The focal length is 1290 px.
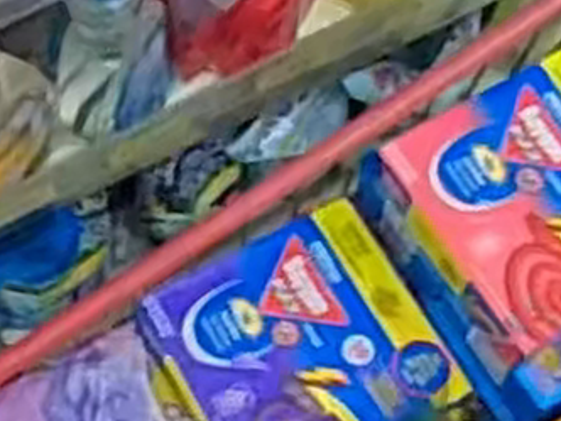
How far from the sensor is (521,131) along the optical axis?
712mm

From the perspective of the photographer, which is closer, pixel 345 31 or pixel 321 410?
pixel 321 410

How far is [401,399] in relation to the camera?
702 mm

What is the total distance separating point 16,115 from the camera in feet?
2.35

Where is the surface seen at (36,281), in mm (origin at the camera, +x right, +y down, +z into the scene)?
(-164, 48, 868)

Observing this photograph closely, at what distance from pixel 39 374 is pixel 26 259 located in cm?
16.8

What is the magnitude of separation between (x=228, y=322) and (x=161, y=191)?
225mm

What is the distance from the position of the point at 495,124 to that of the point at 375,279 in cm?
11.0

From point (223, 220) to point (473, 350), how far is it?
15.5cm

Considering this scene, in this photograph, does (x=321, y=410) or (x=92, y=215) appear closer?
(x=321, y=410)

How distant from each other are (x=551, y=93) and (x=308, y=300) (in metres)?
0.18

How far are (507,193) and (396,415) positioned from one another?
0.13 metres

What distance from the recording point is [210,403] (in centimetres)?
70.1

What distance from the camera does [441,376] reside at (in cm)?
71.3

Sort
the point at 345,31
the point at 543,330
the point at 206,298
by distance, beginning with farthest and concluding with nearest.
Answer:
the point at 345,31 → the point at 206,298 → the point at 543,330

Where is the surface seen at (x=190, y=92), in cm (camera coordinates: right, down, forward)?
(-5.5, -7.2, 78.2)

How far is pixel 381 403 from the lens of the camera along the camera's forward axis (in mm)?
700

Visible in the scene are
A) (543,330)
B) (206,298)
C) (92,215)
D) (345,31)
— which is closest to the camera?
(543,330)

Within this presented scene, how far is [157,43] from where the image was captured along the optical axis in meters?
0.73

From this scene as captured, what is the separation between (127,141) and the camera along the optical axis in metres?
0.76

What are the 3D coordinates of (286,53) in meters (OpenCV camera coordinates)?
(0.004, -0.096, 0.786)

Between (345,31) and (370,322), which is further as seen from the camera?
(345,31)

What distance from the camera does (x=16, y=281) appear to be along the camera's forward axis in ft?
2.83
